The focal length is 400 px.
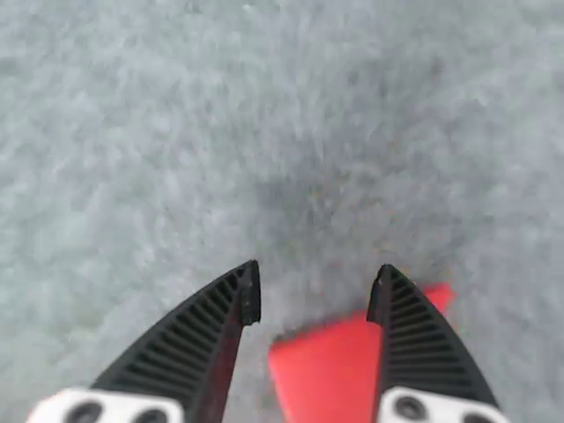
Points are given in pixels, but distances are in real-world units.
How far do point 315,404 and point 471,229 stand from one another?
8.6cm

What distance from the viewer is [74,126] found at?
0.519 ft

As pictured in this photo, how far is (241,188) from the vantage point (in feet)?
0.508

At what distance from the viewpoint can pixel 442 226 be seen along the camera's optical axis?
149 mm

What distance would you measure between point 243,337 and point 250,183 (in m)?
0.059

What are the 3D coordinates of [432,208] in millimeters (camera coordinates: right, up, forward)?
(53, 1, 149)

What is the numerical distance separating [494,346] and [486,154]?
7.1 cm

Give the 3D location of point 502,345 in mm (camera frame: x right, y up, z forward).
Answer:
(77, -49, 145)

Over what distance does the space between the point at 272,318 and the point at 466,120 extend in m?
0.105

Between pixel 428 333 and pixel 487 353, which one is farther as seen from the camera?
pixel 487 353

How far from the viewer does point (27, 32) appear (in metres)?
0.161

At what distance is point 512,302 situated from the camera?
0.146 m

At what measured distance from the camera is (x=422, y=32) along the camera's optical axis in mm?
153

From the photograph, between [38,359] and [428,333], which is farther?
[38,359]

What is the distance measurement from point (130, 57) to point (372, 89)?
3.78 inches

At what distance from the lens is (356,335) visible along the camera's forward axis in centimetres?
14.5

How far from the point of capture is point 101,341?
0.154 m

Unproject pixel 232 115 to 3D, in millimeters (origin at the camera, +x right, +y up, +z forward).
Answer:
(-23, 38, 155)

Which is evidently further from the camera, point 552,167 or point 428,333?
point 552,167

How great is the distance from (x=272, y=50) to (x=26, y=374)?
0.158 metres

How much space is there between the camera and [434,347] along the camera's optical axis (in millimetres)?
92
